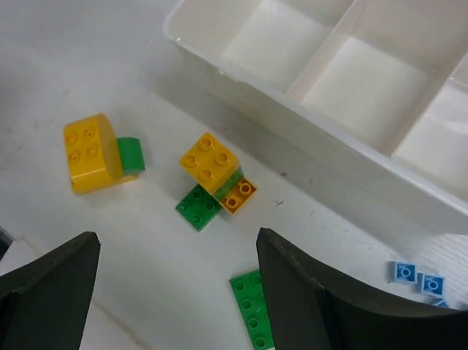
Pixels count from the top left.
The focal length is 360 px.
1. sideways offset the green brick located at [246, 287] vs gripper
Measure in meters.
Right 0.054 m
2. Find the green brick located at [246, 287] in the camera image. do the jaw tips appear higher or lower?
Higher
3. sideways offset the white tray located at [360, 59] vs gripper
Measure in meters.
Right 0.162 m
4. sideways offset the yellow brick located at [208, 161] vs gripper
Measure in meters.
Right 0.019 m
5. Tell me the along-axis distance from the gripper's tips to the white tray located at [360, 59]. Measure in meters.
0.216 m
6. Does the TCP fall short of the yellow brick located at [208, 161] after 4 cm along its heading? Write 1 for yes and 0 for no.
1
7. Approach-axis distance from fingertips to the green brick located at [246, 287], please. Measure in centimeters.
5.0 cm
